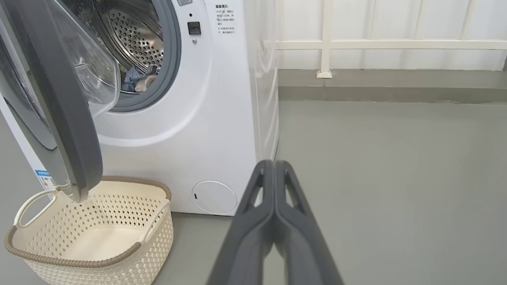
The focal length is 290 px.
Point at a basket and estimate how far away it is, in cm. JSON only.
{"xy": [93, 244], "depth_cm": 66.3}
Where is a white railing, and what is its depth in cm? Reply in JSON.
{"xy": [324, 44], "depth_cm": 118.0}
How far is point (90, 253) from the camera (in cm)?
64.0
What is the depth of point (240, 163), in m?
0.592
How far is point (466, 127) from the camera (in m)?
1.018
